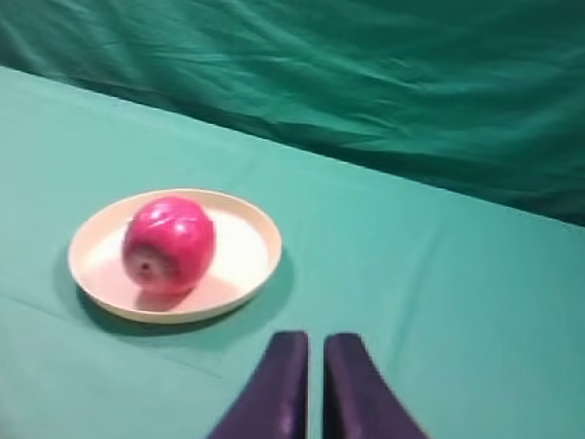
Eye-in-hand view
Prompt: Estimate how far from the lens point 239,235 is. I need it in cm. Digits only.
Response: 68.3

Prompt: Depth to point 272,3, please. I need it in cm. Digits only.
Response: 80.4

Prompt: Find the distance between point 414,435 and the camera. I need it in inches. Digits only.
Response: 3.4

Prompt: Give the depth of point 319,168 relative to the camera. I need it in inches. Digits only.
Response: 31.7

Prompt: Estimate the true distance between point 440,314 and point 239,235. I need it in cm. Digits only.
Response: 20.7

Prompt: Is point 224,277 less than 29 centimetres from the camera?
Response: no

